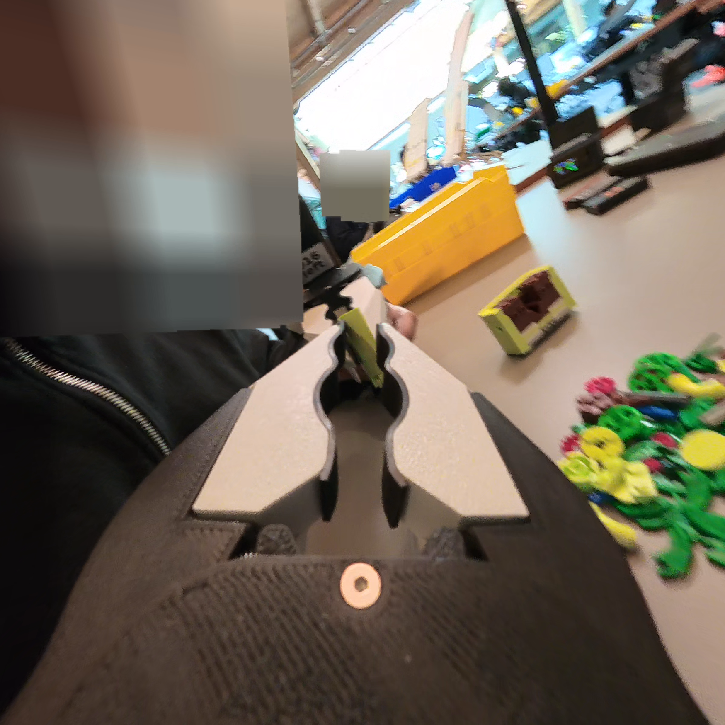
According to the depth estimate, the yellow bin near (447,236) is 488 millimetres from the camera.
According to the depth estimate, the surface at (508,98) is 4061 millimetres from the camera.
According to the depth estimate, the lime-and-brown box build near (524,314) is 257 millimetres from the camera.
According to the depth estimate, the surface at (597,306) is 260 millimetres from the camera.
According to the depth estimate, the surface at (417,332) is 425 millimetres from the camera.
